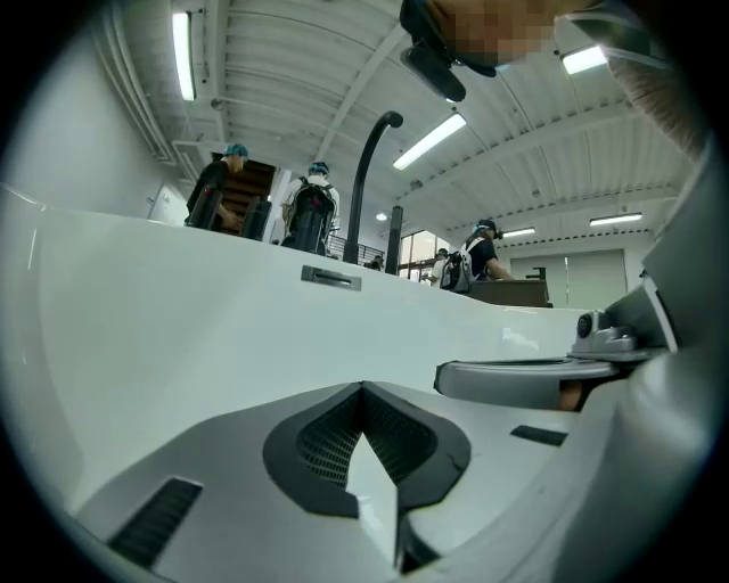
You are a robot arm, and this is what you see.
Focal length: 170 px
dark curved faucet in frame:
YES
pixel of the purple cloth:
can't see any purple cloth
